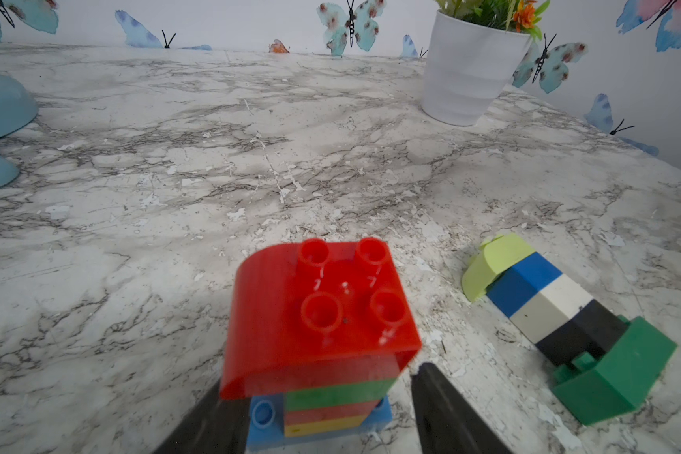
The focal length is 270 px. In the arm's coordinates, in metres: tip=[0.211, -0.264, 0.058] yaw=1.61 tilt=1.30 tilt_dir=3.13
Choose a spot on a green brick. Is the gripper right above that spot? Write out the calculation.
Green brick: at (601, 389)
Going straight down, the gripper lands at: (330, 372)
Offset right in the picture: about 0.140 m
Offset up in the picture: about 0.008 m, after correcting for the viewing angle (in raw pixels, the point is below the landing spot)
Picture right, in the arm's axes = (cos(yaw), sin(yaw)) = (cos(1.61), sin(1.61)) = (-0.039, 0.999)
Picture up, in the arm's axes = (-sin(yaw), cos(yaw)) = (-0.999, -0.039)
Move = offset right * picture right + offset up * picture up = 0.140 * (-0.039, 0.999) + 0.008 * (-0.999, -0.039) = (-0.013, 0.140) m
New position = tip + move = (0.211, -0.264) + (-0.013, 0.140) = (0.198, -0.124) m
Distance to move = sqrt((-0.013)^2 + 0.140^2) = 0.141 m
Lined up (within 0.02 m)? 0.141 >= 0.02, so no
